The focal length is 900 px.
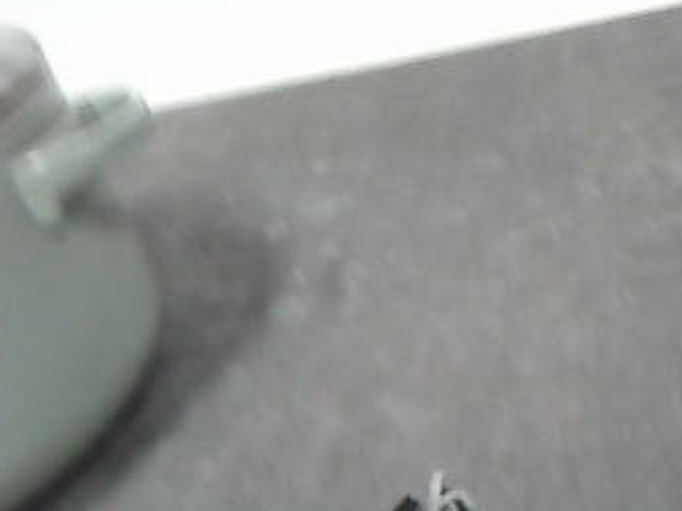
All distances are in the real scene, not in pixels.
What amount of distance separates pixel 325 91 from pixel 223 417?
407mm

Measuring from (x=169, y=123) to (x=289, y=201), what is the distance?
0.761ft

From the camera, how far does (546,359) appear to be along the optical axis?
356mm

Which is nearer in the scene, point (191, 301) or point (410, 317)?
point (410, 317)

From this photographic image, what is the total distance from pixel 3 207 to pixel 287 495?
0.14 meters

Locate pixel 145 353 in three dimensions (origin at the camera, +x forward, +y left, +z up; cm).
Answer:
(38.6, 8.1, -4.1)

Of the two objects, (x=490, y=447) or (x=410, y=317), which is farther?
(x=410, y=317)

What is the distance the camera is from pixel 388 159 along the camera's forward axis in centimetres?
58.1

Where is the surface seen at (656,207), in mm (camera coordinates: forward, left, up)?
(439, -156, 24)

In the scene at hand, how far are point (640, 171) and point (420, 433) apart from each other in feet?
0.73

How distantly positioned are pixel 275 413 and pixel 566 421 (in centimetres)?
12.1

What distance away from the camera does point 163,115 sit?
77.5 cm

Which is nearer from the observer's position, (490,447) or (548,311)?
(490,447)

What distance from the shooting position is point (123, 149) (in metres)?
0.34

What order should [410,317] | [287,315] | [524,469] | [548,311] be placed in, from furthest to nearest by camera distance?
[287,315] → [410,317] → [548,311] → [524,469]

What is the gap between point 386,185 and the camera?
547mm

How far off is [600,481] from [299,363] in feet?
0.51

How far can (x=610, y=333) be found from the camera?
0.36m

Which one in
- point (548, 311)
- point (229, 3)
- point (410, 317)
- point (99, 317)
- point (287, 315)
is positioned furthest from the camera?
point (229, 3)

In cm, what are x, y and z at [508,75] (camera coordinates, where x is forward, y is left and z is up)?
(66.3, -12.2, 13.1)

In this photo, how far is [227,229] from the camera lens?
1.796ft

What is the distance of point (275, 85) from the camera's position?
2.544 ft

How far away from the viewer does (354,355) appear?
1.291 feet
